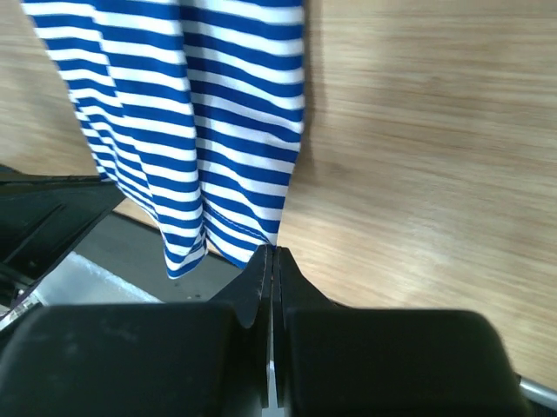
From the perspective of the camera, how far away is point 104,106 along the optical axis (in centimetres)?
17.9

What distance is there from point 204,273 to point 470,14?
0.237 metres

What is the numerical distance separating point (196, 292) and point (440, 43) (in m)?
0.263

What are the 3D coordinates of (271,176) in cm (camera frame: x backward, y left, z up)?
(-15.0, 0.4, 1.4)

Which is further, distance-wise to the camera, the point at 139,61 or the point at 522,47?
the point at 139,61

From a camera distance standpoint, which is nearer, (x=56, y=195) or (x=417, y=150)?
(x=417, y=150)

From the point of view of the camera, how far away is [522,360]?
0.513ft

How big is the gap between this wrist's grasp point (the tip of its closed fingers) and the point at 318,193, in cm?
3.6

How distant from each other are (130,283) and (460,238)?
0.357m

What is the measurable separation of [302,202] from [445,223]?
0.220ft

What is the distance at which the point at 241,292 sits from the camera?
87 millimetres

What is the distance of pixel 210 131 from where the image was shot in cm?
15.2

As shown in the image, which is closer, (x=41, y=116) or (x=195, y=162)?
(x=195, y=162)

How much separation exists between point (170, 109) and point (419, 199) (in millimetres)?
108

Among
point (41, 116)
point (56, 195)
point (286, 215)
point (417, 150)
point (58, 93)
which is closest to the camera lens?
point (417, 150)

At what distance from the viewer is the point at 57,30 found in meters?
0.164

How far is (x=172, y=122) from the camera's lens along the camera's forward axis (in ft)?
0.465

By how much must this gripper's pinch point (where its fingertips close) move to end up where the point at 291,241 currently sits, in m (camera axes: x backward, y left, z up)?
(-0.047, -0.010, -0.001)

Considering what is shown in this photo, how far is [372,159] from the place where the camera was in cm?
13.8

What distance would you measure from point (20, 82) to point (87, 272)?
0.278m

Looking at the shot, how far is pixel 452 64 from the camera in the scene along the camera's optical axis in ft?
0.341

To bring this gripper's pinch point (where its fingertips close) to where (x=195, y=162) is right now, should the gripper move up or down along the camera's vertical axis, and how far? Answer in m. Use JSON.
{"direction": "up", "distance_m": 0.038}

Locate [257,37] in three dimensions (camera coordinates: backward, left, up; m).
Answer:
(-0.118, 0.008, 0.059)

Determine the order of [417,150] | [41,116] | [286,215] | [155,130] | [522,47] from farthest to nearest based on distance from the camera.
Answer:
[41,116]
[286,215]
[155,130]
[417,150]
[522,47]

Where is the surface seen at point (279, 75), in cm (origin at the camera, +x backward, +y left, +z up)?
(-12.2, 0.0, 4.8)

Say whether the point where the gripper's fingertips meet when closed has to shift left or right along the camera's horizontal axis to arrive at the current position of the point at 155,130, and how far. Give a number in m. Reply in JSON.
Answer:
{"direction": "left", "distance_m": 0.051}

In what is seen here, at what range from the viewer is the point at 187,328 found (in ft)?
0.108
